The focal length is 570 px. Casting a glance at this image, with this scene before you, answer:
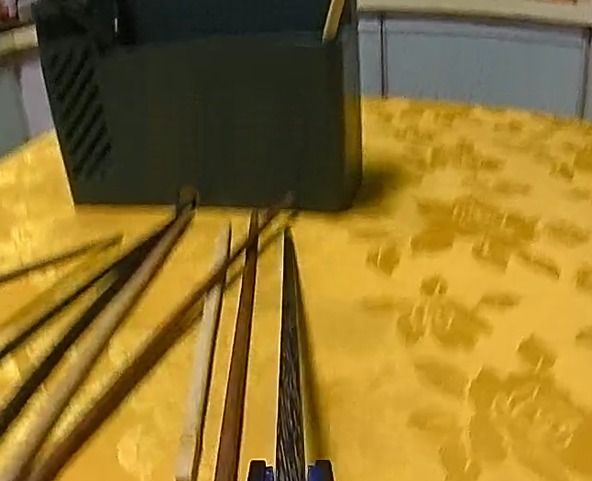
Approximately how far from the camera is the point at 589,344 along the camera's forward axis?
0.766 feet

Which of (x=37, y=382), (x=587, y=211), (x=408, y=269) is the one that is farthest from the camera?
(x=587, y=211)

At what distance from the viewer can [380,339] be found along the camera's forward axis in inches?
9.69

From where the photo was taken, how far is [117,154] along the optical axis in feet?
1.241

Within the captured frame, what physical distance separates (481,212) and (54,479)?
0.968ft

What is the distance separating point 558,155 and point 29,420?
1.463 ft

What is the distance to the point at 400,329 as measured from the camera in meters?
0.253

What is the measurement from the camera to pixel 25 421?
210mm

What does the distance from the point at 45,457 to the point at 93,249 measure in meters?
0.178

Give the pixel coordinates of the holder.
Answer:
(230, 117)

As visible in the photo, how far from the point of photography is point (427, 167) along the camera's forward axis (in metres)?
0.430

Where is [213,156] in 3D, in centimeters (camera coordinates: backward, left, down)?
(-36.0, 5.3, -5.5)

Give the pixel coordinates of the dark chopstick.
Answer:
(292, 402)

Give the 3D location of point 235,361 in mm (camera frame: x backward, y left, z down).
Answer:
(-238, 26, 52)

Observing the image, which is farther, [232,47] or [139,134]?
[139,134]

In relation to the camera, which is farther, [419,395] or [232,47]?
[232,47]

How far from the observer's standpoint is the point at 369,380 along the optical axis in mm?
223

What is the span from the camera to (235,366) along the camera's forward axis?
235mm

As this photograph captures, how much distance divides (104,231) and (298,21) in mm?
188
